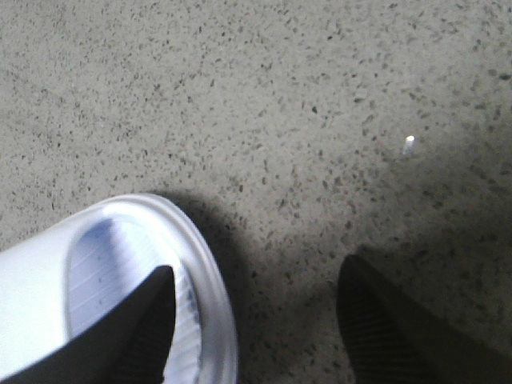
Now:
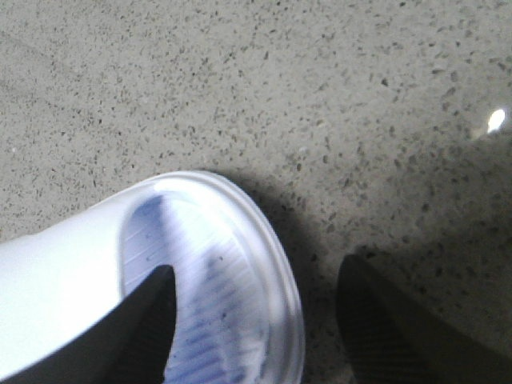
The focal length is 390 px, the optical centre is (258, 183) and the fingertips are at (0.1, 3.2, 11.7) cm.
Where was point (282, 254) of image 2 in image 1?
[216, 273]
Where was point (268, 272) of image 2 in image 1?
[203, 291]
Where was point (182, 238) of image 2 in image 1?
[130, 259]
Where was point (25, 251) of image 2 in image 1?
out of view
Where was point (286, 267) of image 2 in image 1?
[219, 286]
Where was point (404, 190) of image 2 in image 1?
[331, 209]
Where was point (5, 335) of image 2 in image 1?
out of view
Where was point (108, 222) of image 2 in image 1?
[57, 247]
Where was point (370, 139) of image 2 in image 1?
[302, 162]
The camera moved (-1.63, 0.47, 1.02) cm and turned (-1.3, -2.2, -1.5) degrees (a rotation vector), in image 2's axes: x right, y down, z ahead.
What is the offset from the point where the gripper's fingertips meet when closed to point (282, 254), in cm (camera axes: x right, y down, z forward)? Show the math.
Same point in image 1: (216, 273)
Lens distortion: small
Corrected for the turn = (216, 273) rotated by (1.3, 2.2, 1.5) degrees = (229, 263)
Disparity in x = 229 - 282 = -53 px
Pixels from centre = 229 - 258 = -29 px
Depth = (focal length * move right - pixels from centre * move ahead) / disparity = (390 * (-1.63) - (-29) * 1.02) / (-53) = (-635.7 - (-29.58)) / (-53) = -606.12 / (-53) = 11.4 cm
Right of the camera = (x - centre x) * depth / focal length = (282 - 258) * 11.4 / 390 = 0.7 cm
Down from the camera = (y - centre y) * depth / focal length = (254 - 183) * 11.4 / 390 = 2.1 cm
Offset = (right, down, depth) - fingertips = (0.7, 2.1, 11.4) - (0.1, 3.2, 11.7) = (0.6, -1.1, -0.3) cm
If I closed now, would that point be between the fingertips? maybe
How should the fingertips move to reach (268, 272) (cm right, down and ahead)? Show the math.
Same point in image 1: (203, 291)
Lens distortion: small
Corrected for the turn = (203, 291) rotated by (1.3, 2.2, 1.5) degrees = (216, 280)
Disparity in x = 216 - 268 = -52 px
Pixels from centre = 216 - 258 = -42 px
Depth = (focal length * move right - pixels from centre * move ahead) / disparity = (390 * (-1.63) - (-42) * 1.02) / (-52) = (-635.7 - (-42.84)) / (-52) = -592.86 / (-52) = 11.4 cm
Right of the camera = (x - centre x) * depth / focal length = (268 - 258) * 11.4 / 390 = 0.3 cm
Down from the camera = (y - centre y) * depth / focal length = (272 - 183) * 11.4 / 390 = 2.6 cm
Offset = (right, down, depth) - fingertips = (0.3, 2.6, 11.4) - (0.1, 3.2, 11.7) = (0.2, -0.6, -0.3) cm
If I closed now, would that point be between the fingertips? yes
